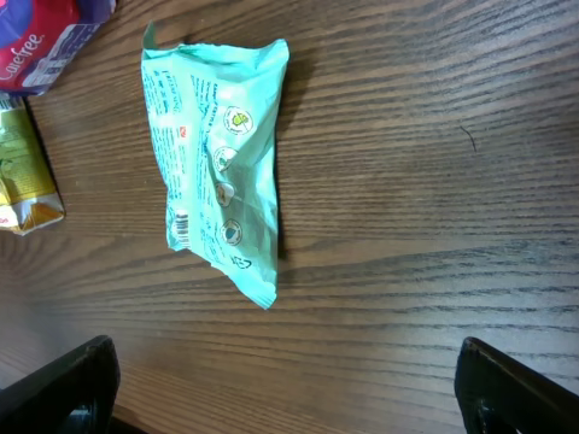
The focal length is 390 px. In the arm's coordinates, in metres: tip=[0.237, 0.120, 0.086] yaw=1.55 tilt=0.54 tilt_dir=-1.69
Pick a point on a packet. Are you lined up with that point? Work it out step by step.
Packet: pixel (211, 83)
Going straight down, the gripper lands at: (398, 225)
Offset right in the image ≈ -0.073 m
Offset up in the image ≈ 0.058 m
Image right, in the arm's axes = (cos(yaw), sin(yaw)) = (cos(1.55), sin(1.55)) = (0.021, 1.000)
Image up, in the arm's axes = (-sin(yaw), cos(yaw)) = (-1.000, 0.021)
Move = offset right * image right + offset up * image up = -0.073 * (0.021, 1.000) + 0.058 * (-1.000, 0.021) = (-0.060, -0.072) m
New position = tip + move = (0.237, 0.120) + (-0.060, -0.072) = (0.177, 0.048) m
Length of the move = sqrt((-0.060)^2 + (-0.072)^2) = 0.094 m
Lined up (within 0.02 m)? 0.094 >= 0.02, so no
